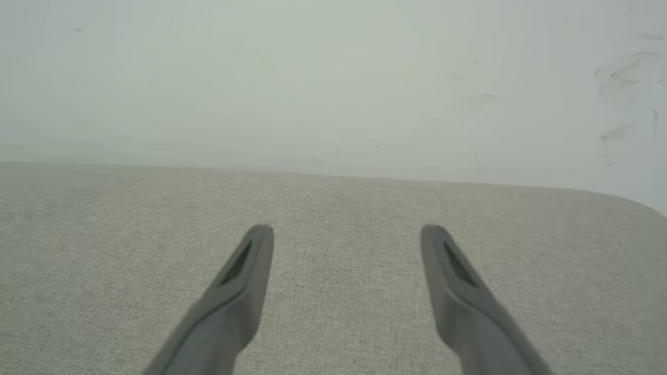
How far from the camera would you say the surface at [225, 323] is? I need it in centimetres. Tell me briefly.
Roughly 7.5 cm.
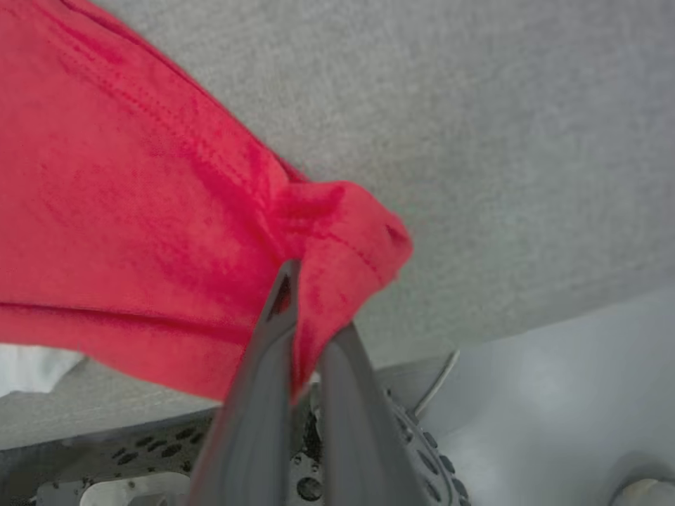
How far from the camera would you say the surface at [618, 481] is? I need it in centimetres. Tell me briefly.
Roughly 37.3 cm.
